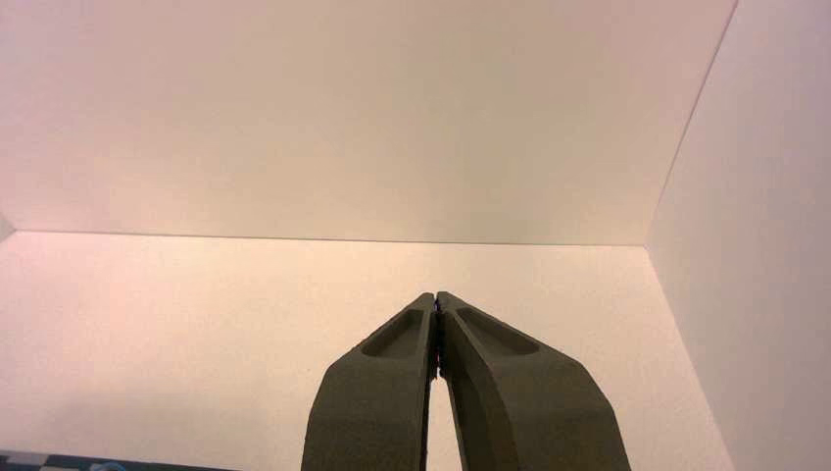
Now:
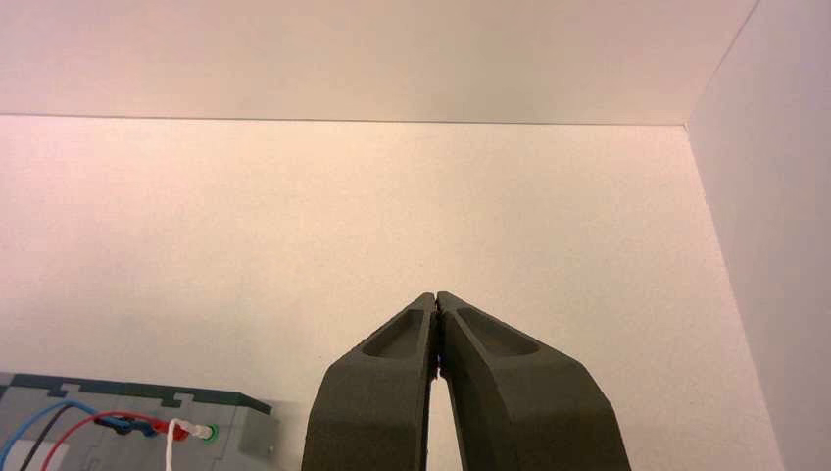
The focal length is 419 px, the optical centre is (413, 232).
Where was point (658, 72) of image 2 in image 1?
[612, 201]
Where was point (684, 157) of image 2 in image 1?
[646, 271]
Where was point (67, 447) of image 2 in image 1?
out of view
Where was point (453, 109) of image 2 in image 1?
[447, 227]
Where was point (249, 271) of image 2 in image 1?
[260, 362]
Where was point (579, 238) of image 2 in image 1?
[558, 340]
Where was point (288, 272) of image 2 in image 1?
[295, 364]
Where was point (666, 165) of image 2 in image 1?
[631, 277]
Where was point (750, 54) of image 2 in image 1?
[678, 190]
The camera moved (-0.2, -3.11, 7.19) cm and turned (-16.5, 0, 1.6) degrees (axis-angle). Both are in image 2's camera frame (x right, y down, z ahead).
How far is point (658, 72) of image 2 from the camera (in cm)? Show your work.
Same point in image 1: (612, 201)
Lens distortion: small
With the camera's turn undone = (612, 201) rotated by (16.5, 0, -1.6) degrees = (623, 67)
Parallax in x = 623 - 658 = -35 px
Pixels from centre = 623 - 413 = 210 px
Depth = (focal length · move right - pixels from centre · move ahead) / parallax = (419 · (-0.2) - 210 · 7.19) / (-35) = (-83.8 - 1509.9) / (-35) = -1593.7 / (-35) = 45.5 cm
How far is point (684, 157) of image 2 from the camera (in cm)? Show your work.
Same point in image 1: (646, 271)
Lens distortion: small
With the camera's turn undone = (646, 271) rotated by (16.5, 0, -1.6) degrees = (649, 142)
Parallax in x = 649 - 684 = -35 px
Pixels from centre = 649 - 413 = 236 px
Depth = (focal length · move right - pixels from centre · move ahead) / parallax = (419 · (-0.2) - 236 · 7.19) / (-35) = (-83.8 - 1696.84) / (-35) = -1780.64 / (-35) = 50.9 cm
